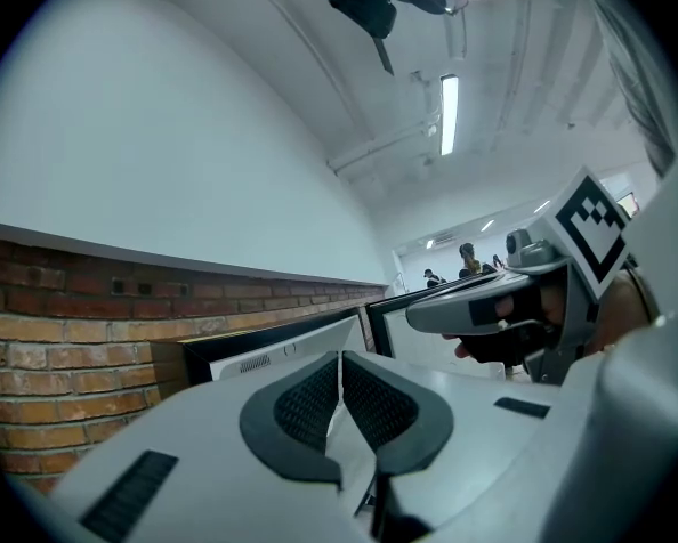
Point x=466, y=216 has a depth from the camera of 258 centimeters.
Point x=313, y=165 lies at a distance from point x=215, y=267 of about 125 centimeters.
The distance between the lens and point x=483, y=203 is 245 centimeters.
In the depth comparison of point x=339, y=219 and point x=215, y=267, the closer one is point x=215, y=267.
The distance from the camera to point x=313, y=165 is 132 centimeters.
